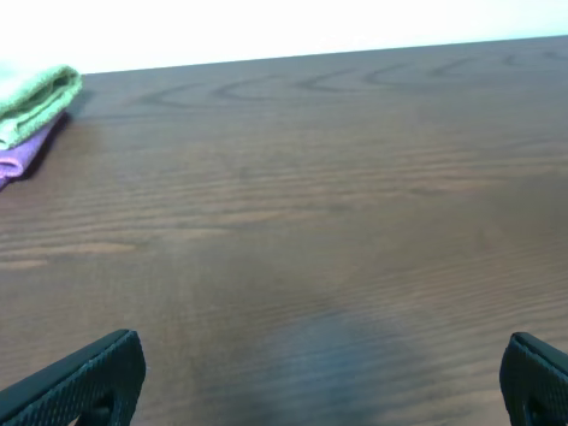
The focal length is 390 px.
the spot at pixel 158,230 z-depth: 33.0 centimetres
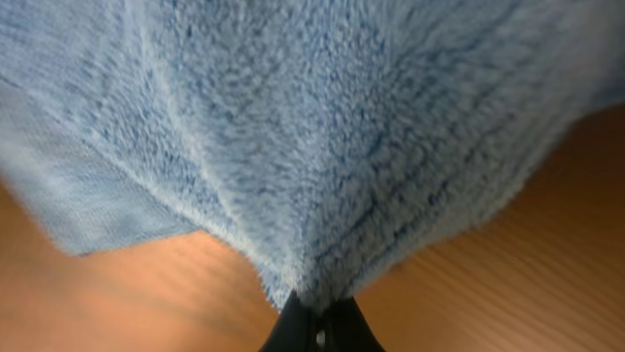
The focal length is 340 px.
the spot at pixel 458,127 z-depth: 10.7 centimetres
